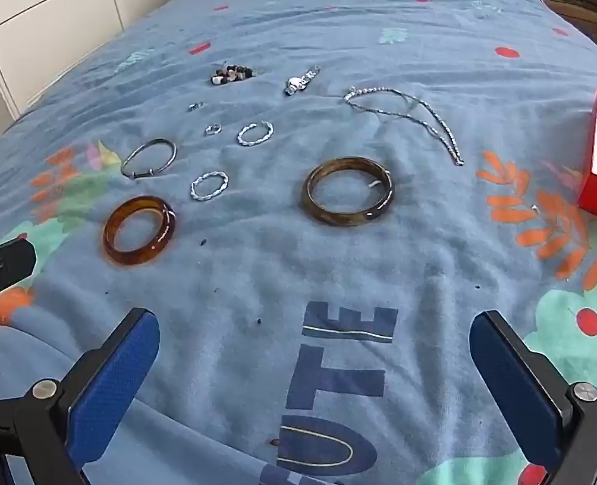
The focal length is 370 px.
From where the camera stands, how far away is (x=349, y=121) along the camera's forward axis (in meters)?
0.37

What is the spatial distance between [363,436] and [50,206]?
0.41 m

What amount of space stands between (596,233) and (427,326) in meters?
0.18

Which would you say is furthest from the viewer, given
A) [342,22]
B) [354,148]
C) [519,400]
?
[342,22]

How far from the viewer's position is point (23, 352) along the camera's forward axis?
0.23 m

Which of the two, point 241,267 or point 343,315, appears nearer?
point 343,315

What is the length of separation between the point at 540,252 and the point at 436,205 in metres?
0.09

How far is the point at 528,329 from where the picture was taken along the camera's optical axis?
7.96 inches

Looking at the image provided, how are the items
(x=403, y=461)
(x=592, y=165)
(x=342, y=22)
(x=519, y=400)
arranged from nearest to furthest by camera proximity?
(x=519, y=400), (x=403, y=461), (x=592, y=165), (x=342, y=22)

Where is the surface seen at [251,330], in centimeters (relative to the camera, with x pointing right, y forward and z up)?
(-3.2, 24.1, -6.0)

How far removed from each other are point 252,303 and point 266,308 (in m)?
0.01

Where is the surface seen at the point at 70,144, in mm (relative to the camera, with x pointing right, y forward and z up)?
(-339, 452, 135)

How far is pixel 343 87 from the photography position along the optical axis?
1.392 ft

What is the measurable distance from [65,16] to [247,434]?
5.088 ft

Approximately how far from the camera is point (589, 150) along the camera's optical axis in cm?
27.0

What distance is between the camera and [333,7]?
2.269 feet

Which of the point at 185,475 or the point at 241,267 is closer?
the point at 185,475

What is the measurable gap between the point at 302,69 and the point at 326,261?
328 millimetres

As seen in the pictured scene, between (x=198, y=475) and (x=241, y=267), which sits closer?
(x=198, y=475)

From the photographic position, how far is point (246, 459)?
19.1cm

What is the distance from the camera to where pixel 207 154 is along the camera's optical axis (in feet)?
1.24

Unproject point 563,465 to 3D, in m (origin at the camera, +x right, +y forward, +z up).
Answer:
(0.046, 0.043, -0.042)

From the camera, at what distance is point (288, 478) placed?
0.18 metres
